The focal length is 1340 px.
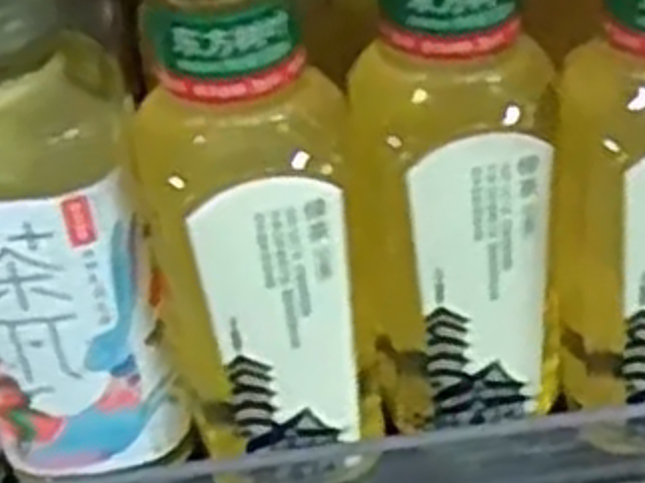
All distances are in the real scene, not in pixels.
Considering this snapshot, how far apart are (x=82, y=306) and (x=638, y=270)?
0.543 ft

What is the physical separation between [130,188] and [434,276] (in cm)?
9.3

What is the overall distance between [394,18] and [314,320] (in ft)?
0.308

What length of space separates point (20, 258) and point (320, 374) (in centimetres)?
9.7

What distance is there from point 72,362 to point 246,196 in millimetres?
85

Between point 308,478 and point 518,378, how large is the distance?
76 mm

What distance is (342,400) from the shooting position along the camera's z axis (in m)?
0.433

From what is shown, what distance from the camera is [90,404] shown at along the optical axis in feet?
1.416

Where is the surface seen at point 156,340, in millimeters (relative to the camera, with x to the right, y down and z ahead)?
(-51, 31, 430)

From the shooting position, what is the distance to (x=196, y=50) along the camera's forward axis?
14.16 inches

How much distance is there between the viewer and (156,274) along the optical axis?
425mm

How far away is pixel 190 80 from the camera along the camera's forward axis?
0.369 meters

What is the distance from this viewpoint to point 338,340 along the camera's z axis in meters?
0.417

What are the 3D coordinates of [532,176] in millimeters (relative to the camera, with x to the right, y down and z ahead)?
(62, -19, 394)

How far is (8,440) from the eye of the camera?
45.6 cm

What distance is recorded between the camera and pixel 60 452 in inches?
17.56

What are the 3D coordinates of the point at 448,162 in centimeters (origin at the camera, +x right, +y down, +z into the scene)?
(3.6, -2.3, 38.6)

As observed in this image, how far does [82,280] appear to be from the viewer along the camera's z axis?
402 mm
